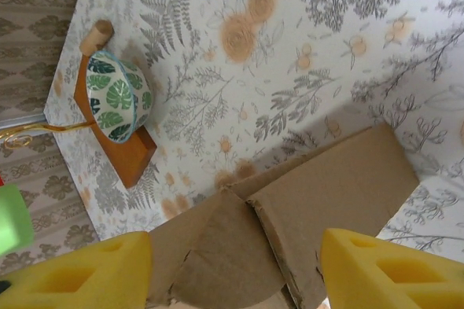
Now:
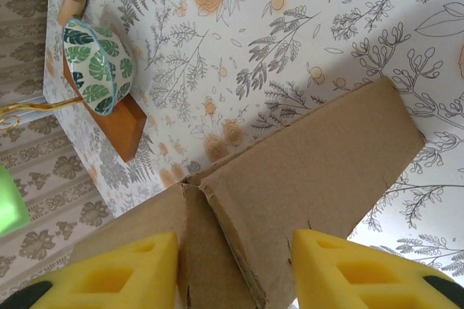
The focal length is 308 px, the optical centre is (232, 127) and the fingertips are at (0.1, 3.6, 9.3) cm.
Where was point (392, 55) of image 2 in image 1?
[404, 120]
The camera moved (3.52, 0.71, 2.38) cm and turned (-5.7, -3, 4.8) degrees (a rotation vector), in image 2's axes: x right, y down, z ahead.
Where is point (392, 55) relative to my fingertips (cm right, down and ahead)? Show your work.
Match in image 1: (404, 120)
Lens distortion: small
Corrected for the turn = (404, 120) rotated by (5.7, 3, -4.8) degrees = (425, 73)
Disparity in x = 425 − 392 = 33 px
Pixels from centre = 425 − 232 = 193 px
Depth = (focal length × move right − pixels from centre × move ahead) ÷ disparity = (308 × 3.52 − 193 × 2.38) ÷ 33 = (1084.16 − 459.34) ÷ 33 = 624.82 ÷ 33 = 18.9 cm
Right of the camera ≈ 10.0 cm
Down from the camera ≈ -4.5 cm
From the fingertips = (right, down, depth) − fingertips = (10.0, -4.5, 18.9) − (0.1, 3.6, 9.3) = (9.9, -8.1, 9.6) cm
Between the fingers? no
